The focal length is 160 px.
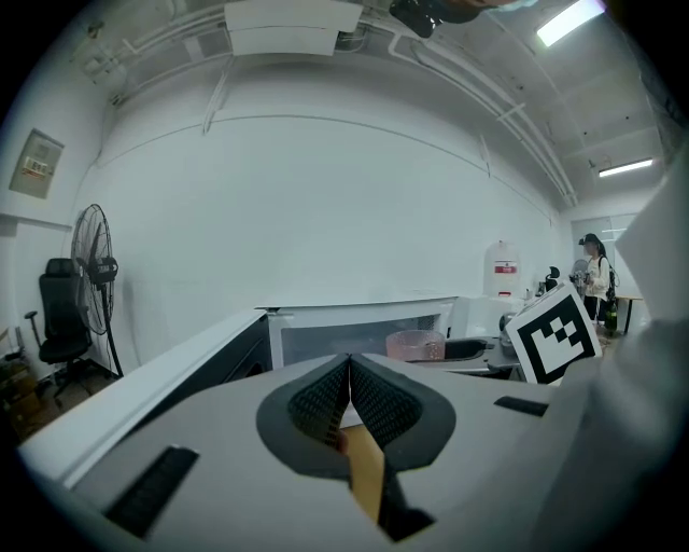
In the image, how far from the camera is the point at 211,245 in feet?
2.490

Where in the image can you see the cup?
[417, 346]

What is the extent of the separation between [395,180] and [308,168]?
1.868ft

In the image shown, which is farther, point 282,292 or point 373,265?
point 373,265

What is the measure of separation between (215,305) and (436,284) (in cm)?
141.3

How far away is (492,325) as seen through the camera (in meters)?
1.035

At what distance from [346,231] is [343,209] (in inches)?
5.13

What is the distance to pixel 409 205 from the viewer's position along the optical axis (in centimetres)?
100.3

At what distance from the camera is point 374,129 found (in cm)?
94.0

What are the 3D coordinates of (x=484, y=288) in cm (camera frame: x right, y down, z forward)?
(120.7, 11.9, 116.1)

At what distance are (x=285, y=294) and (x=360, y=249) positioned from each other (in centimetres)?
49.4

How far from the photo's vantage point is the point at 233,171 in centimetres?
76.1

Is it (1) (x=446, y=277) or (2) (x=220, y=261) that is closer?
(2) (x=220, y=261)

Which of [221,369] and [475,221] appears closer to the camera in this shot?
[221,369]

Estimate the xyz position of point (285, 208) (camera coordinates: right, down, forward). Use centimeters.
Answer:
(-33.7, -37.0, 84.4)

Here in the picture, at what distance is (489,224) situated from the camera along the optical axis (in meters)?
1.189

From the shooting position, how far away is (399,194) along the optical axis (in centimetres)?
98.6

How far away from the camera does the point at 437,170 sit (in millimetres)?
1054
